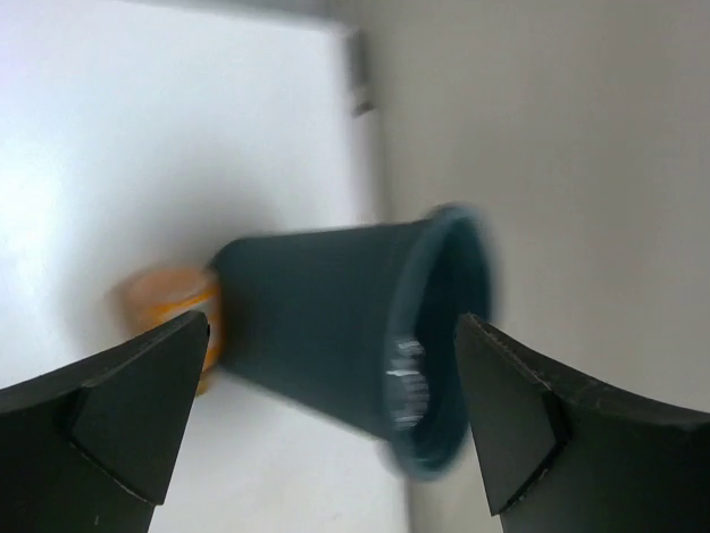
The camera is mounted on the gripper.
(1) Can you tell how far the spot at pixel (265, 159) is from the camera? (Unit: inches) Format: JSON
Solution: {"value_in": 19.7}
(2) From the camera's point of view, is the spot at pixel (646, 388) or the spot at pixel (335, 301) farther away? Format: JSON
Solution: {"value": "spot at pixel (646, 388)"}
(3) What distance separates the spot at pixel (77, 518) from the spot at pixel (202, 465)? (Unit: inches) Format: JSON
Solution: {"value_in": 16.9}
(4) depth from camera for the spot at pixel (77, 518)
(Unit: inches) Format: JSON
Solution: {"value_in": 3.1}
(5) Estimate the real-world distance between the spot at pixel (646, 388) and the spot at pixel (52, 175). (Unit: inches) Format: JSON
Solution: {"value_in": 28.2}
